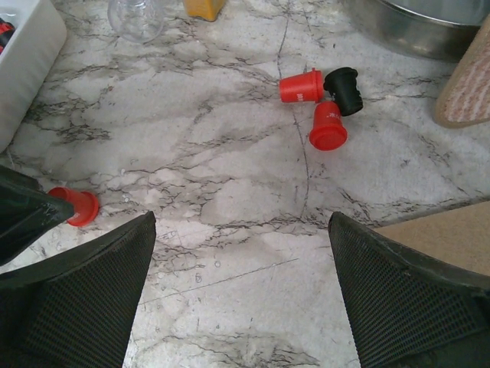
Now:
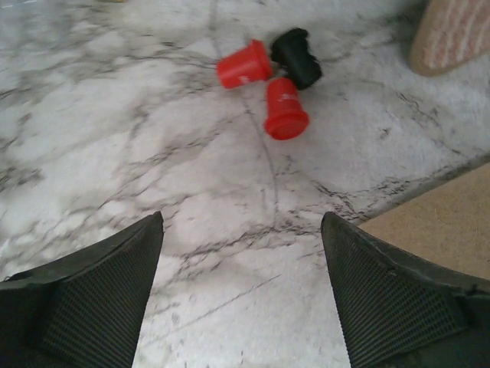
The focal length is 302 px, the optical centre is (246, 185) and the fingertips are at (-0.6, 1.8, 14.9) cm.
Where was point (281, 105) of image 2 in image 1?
[327, 120]
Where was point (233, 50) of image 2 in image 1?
[293, 74]
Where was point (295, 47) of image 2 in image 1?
[345, 80]
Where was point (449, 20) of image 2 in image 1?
[468, 85]
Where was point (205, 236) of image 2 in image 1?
[239, 214]
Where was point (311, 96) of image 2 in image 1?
[350, 123]
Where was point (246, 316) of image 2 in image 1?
[262, 288]
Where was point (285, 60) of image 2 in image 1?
[335, 89]
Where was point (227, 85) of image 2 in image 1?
[285, 99]
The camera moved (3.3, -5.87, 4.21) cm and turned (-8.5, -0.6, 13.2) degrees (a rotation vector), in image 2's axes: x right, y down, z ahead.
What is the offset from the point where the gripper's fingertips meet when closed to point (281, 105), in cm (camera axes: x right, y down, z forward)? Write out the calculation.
Match in image 1: (327, 120)
Lens distortion: small
With the camera's turn undone = (327, 120) rotated by (8.5, 0.6, -13.2) degrees = (311, 53)
Shift in y = 53 - 105 = -52 px
Pixels from centre = 53 - 185 = -132 px
Depth = (focal length * move down - pixels from centre * move ahead) / shift = (302 * (-5.87) - (-132) * 4.21) / (-52) = (-1772.74 - (-555.72)) / (-52) = -1217.02 / (-52) = 23.4 cm
Right of the camera = (x - centre x) * depth / focal length = (281 - 246) * 23.4 / 302 = 2.7 cm
Down from the camera = (y - centre y) * depth / focal length = (105 - 185) * 23.4 / 302 = -6.2 cm
From the fingertips = (right, down, depth) - fingertips = (2.7, -6.2, 23.4) - (-0.6, 1.8, 14.9) = (3.3, -8.0, 8.5) cm
Between the fingers? no
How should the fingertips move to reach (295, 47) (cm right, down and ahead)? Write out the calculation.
Match in image 1: (345, 80)
Lens distortion: small
With the camera's turn undone = (345, 80) rotated by (8.5, 0.6, -13.2) degrees = (322, 4)
Shift in y = 4 - 47 = -43 px
Pixels from centre = 4 - 185 = -181 px
Depth = (focal length * move down - pixels from centre * move ahead) / shift = (302 * (-5.87) - (-181) * 4.21) / (-43) = (-1772.74 - (-762.01)) / (-43) = -1010.73 / (-43) = 23.5 cm
Right of the camera ≈ 3.8 cm
Down from the camera ≈ -10.9 cm
From the fingertips = (right, down, depth) - fingertips = (3.8, -10.9, 23.5) - (-0.6, 1.8, 14.9) = (4.4, -12.7, 8.6) cm
Between the fingers? no
